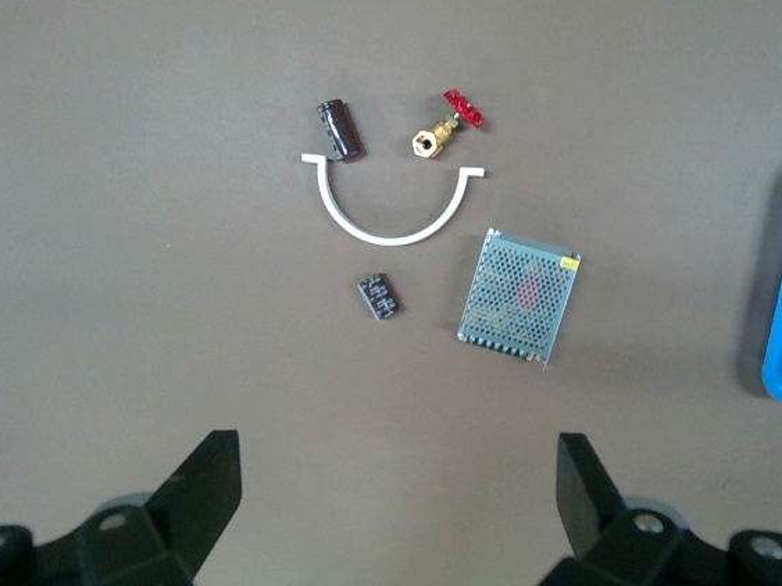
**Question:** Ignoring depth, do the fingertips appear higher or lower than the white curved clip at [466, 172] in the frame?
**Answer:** The fingertips are lower in the frame.

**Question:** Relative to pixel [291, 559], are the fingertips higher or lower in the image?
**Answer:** In the image, the fingertips appear higher than pixel [291, 559].

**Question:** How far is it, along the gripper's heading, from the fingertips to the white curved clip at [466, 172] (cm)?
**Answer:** 42.5 cm in the pointing direction.

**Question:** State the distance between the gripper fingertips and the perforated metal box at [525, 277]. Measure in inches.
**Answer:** About 16.7 in.

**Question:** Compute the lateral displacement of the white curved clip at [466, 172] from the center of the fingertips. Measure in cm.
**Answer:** It's 4.6 cm right.

